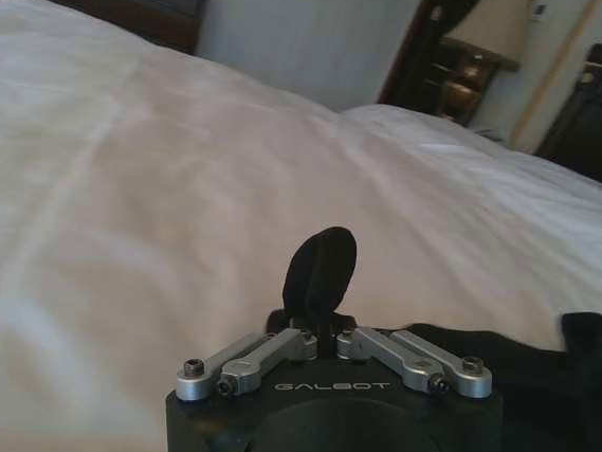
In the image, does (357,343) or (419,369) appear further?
(357,343)

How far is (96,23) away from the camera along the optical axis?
0.994 meters

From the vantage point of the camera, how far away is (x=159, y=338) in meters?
0.211

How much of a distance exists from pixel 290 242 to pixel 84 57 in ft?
1.717

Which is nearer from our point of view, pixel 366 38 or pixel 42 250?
pixel 42 250

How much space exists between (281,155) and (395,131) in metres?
0.787

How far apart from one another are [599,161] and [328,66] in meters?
2.130

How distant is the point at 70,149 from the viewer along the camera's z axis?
1.135 ft

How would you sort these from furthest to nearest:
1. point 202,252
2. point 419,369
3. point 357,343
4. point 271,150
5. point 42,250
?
point 271,150 → point 202,252 → point 42,250 → point 357,343 → point 419,369

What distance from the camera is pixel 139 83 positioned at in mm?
631

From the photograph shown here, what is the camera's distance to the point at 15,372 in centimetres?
16.3

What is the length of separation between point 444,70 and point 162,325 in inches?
137.94

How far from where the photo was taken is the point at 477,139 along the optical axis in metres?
1.326

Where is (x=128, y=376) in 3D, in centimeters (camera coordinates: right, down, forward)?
(-7.7, 6.7, 18.5)

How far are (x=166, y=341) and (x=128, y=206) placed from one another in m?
0.124

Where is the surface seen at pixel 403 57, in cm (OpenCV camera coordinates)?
(81.9, -134.2, 332.4)

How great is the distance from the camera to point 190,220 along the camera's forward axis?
32.5 centimetres

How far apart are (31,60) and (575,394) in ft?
2.314

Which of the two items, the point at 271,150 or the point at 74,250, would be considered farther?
the point at 271,150

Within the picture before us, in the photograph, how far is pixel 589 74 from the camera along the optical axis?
1.819 m

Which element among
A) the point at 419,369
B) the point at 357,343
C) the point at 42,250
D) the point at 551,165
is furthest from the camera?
the point at 551,165

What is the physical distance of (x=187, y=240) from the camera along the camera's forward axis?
0.297 metres

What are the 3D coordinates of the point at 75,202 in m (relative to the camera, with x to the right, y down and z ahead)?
(-0.148, -0.015, 0.271)
